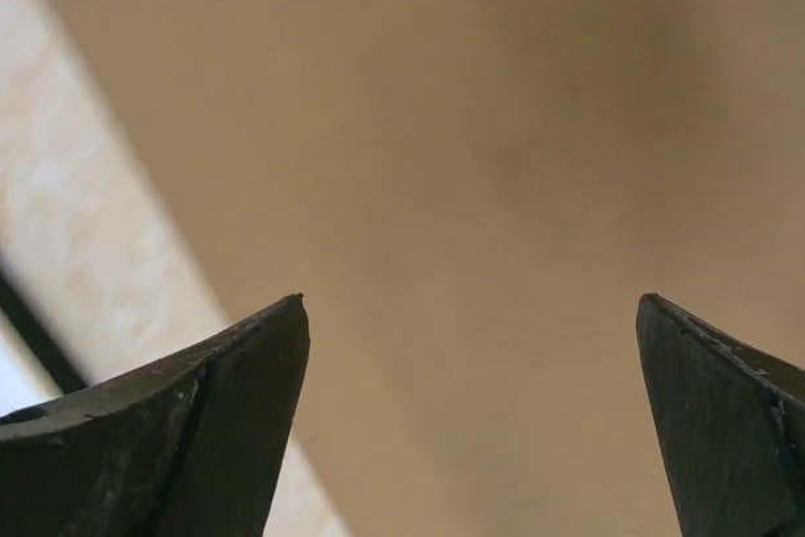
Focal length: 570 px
Q: Report fingertip-to-brown hardboard backing sheet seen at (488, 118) range. [centimeters] Leave out the unit.
A: 9.7
